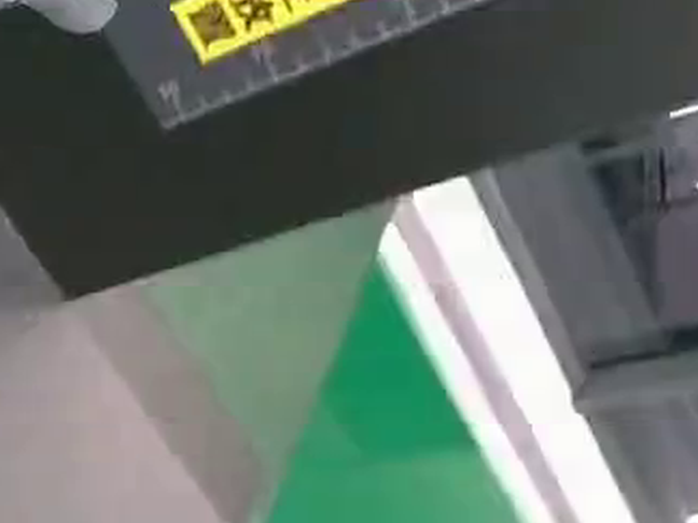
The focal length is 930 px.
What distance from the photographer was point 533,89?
289mm

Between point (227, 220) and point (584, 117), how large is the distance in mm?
136

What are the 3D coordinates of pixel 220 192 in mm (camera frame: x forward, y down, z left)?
(344, -26, 49)

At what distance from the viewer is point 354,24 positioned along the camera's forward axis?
0.29 m

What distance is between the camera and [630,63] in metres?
0.28

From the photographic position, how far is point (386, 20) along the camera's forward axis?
0.29m

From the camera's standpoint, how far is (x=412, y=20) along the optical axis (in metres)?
0.29

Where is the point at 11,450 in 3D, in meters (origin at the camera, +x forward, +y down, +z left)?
(0.361, 0.076, 0.136)

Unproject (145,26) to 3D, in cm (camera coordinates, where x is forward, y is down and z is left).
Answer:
(31.1, -8.1, 7.1)

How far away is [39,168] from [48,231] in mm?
30

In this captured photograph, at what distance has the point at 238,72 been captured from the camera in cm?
31.2

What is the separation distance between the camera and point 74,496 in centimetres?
38.2

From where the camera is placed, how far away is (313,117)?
1.031 feet

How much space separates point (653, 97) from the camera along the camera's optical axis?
0.921ft
